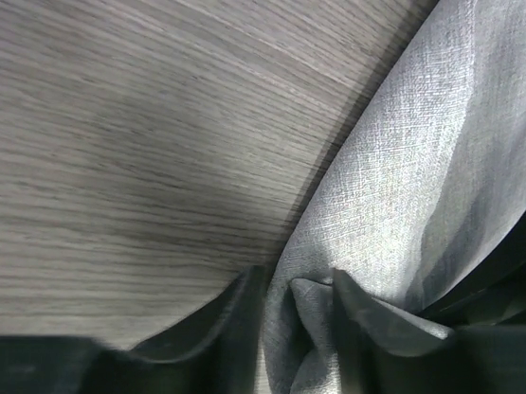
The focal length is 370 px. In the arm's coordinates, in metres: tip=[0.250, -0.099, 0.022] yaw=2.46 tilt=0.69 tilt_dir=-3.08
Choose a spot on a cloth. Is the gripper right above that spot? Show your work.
Cloth: at (477, 120)
Spot straight below the gripper: (290, 270)
Gap right in the picture ≈ 0.104 m
Gap up in the picture ≈ 0.052 m
Picture right, in the arm's axes = (cos(yaw), sin(yaw)) = (cos(2.46), sin(2.46)) = (-0.777, 0.630)
Picture up, in the arm's axes = (-sin(yaw), cos(yaw)) = (-0.630, -0.777)
Move = gap right * picture right + gap up * picture up = 0.104 * (-0.777, 0.630) + 0.052 * (-0.630, -0.777) = (-0.114, 0.025) m
Goal = tip + move = (0.250, -0.099) + (-0.114, 0.025) = (0.136, -0.074) m
Distance to move = sqrt((-0.114)^2 + 0.025^2) = 0.117 m
Lined up (within 0.02 m)? 0.117 >= 0.02, so no
